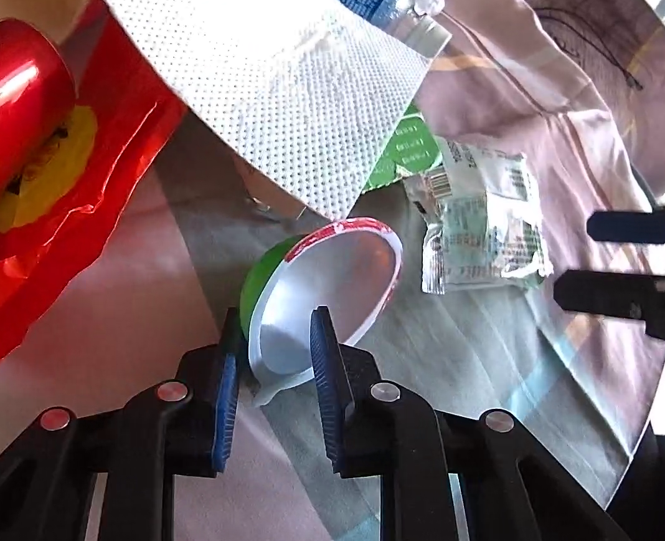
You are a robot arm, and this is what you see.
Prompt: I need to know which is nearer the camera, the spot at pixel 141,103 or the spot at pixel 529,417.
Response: spot at pixel 141,103

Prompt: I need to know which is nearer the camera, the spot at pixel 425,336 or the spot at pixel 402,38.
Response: spot at pixel 425,336

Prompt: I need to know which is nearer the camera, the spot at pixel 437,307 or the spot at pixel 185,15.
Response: spot at pixel 185,15

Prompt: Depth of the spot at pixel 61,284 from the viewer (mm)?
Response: 81

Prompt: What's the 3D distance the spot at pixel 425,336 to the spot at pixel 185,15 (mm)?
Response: 151

